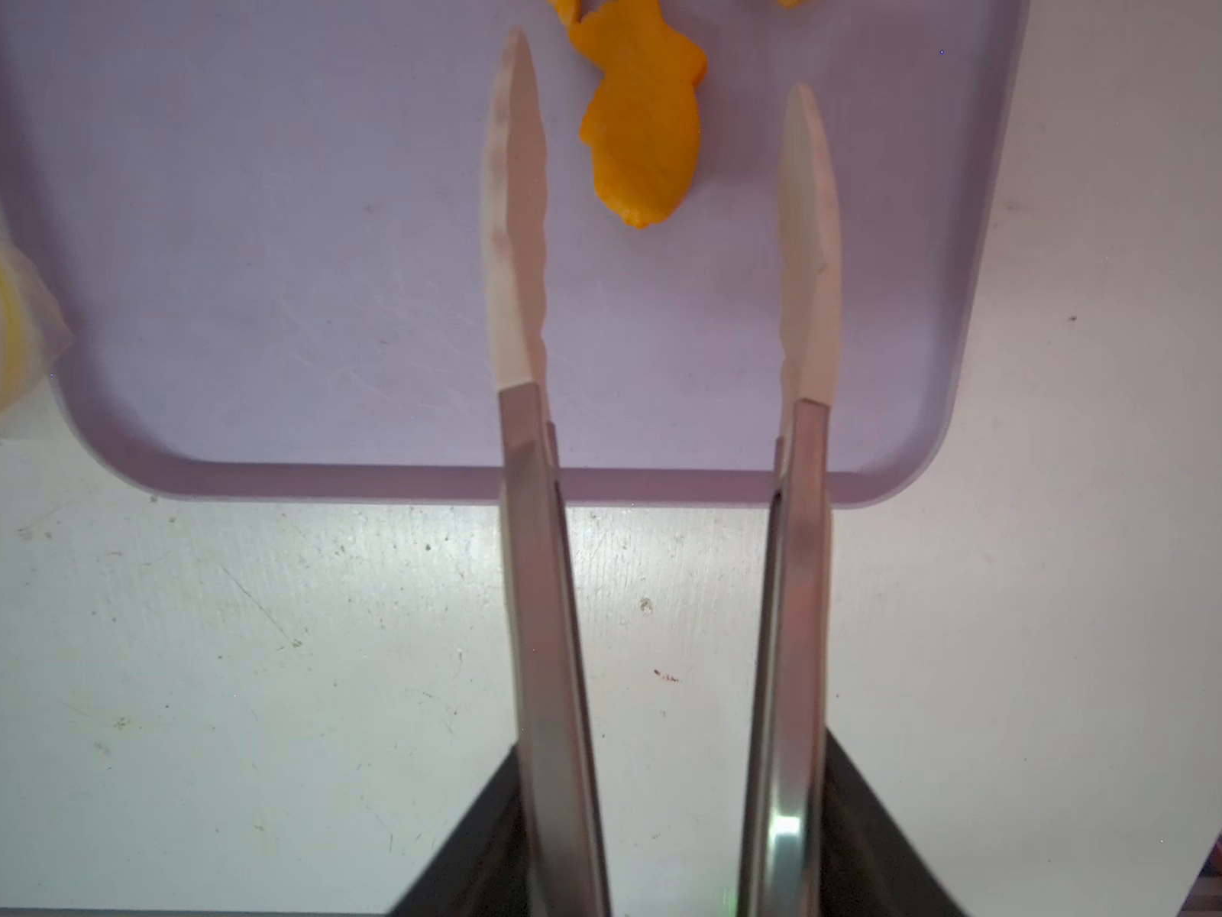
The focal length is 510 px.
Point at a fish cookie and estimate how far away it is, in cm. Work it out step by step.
Position in the image: (645, 151)
Edge pixels: (584, 117), (696, 91)
Span in pixels = sqrt((696 - 584)^2 + (117 - 91)^2) = 115 px
Actual span: about 3.5 cm
Distance from the camera = focal length * actual span / span in pixels = 510 * 3.5 / 115 = 15.5 cm
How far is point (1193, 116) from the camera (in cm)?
17.5
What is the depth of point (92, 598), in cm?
21.1
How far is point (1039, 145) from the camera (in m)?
0.175
